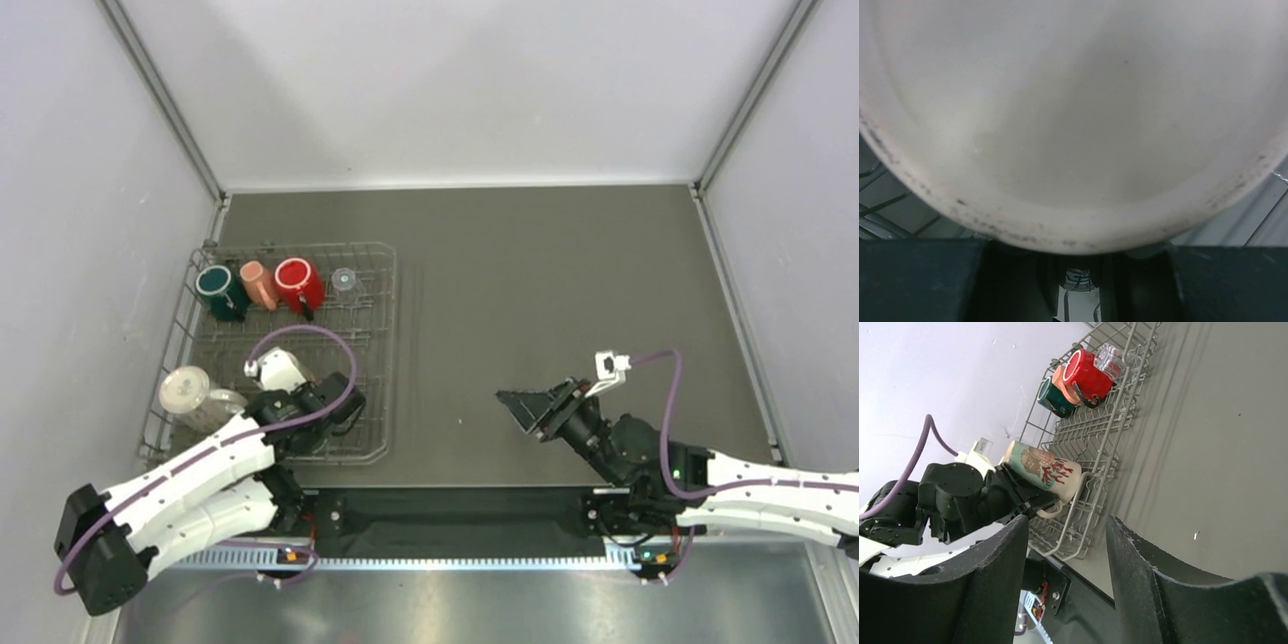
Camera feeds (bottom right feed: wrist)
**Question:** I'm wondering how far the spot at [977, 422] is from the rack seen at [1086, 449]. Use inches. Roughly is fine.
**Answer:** 14

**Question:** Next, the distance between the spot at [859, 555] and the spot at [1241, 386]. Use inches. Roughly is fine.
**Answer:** 22

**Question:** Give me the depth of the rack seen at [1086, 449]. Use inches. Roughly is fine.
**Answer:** 23

